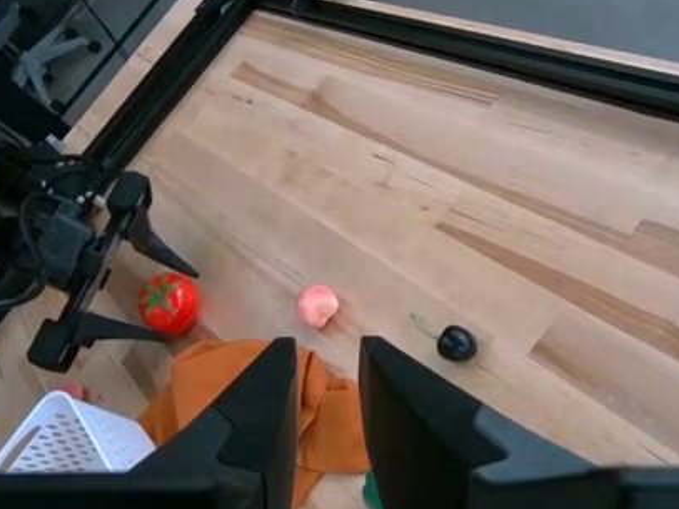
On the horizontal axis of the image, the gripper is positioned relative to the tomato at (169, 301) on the right.
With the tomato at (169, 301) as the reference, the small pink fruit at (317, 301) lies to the right in the picture.
